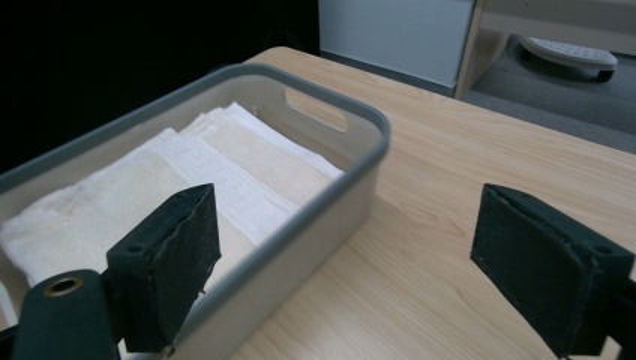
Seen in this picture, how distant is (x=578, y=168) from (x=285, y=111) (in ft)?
0.95

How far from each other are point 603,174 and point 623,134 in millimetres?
1183

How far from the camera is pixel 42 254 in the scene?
0.697 ft

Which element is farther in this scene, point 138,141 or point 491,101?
point 491,101

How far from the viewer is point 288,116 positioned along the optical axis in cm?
33.0

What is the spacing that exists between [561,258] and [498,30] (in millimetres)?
1342

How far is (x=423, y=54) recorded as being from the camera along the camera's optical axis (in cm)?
132.3

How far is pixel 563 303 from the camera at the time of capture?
2.60 inches

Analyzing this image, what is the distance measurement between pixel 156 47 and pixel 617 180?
1002mm

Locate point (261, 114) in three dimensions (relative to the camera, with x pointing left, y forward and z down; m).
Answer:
(0.059, 0.353, -0.072)

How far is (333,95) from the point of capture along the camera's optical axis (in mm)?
274

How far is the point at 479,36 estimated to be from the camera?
122.6cm

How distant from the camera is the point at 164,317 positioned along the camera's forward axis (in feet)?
0.22

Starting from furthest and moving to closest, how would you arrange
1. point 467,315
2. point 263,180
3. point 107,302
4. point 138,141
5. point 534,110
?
point 534,110
point 138,141
point 263,180
point 467,315
point 107,302

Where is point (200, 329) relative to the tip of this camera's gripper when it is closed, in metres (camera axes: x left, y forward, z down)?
(0.068, 0.051, 0.066)

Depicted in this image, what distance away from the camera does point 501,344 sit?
0.21 meters

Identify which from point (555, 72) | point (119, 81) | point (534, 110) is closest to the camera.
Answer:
point (119, 81)

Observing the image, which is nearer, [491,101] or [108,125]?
[108,125]

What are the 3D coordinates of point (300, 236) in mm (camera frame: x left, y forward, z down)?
(10, 198, 34)

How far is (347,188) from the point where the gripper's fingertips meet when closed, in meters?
0.10

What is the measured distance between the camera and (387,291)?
0.782 feet

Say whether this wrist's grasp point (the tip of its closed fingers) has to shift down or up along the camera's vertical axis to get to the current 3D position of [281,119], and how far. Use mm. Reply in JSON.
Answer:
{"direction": "up", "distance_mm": 72}

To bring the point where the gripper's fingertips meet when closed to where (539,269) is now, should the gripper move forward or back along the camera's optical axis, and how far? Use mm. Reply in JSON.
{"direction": "back", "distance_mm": 41}

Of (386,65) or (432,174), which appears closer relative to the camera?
(432,174)

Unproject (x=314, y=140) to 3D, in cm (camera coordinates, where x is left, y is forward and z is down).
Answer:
(0.2, 32.1, -4.0)

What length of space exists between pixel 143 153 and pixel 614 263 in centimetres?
30.1

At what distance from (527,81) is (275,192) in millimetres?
1586
